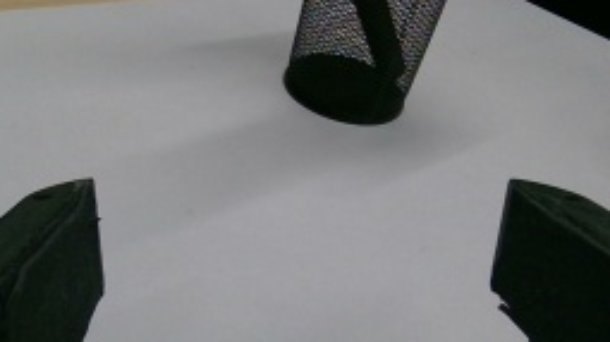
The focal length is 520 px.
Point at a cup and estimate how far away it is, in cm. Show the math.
Position in the image: (374, 20)
Edge pixels: (301, 6), (432, 35)
Size in pixels = sqrt((432 - 301)**2 + (35 - 6)**2) = 134 px
Real size ~ 7.8 cm
Distance = focal length * real size / size in pixels = 520 * 7.8 / 134 = 30.3 cm
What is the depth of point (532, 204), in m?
0.09
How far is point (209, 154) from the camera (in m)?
0.28
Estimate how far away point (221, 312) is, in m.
0.20
